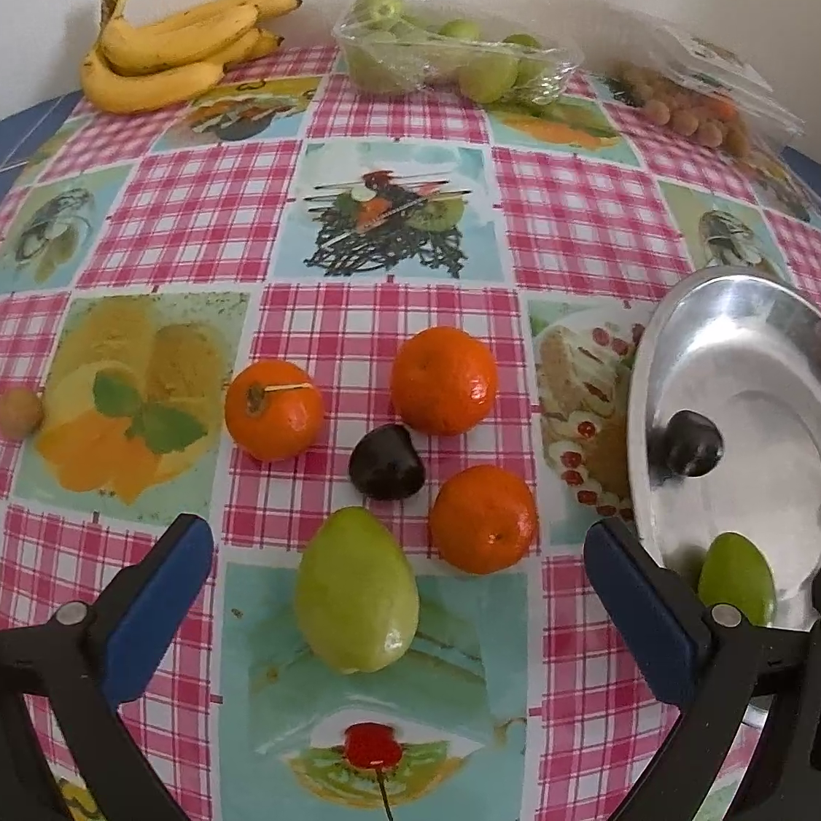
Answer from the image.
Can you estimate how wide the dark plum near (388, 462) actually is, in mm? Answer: 26 mm
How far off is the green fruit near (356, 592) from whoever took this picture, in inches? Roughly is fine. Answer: 5 in
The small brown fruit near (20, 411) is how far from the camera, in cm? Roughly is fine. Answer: 16 cm
